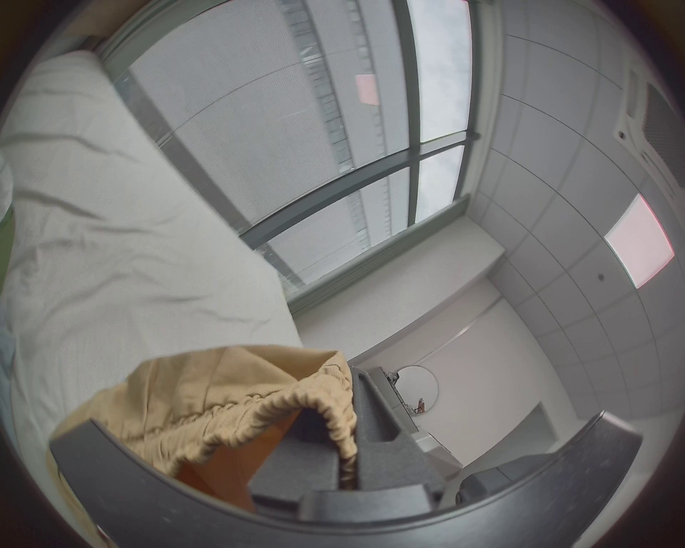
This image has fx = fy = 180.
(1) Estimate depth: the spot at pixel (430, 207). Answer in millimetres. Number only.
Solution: 2089
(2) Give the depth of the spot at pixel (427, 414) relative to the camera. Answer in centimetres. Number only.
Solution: 191.2
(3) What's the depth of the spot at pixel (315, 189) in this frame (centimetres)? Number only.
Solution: 134.9
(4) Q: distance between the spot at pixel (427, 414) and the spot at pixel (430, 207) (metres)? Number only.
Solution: 2.667
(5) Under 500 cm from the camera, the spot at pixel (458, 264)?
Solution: Yep.
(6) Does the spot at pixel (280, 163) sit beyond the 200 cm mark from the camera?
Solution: Nope.
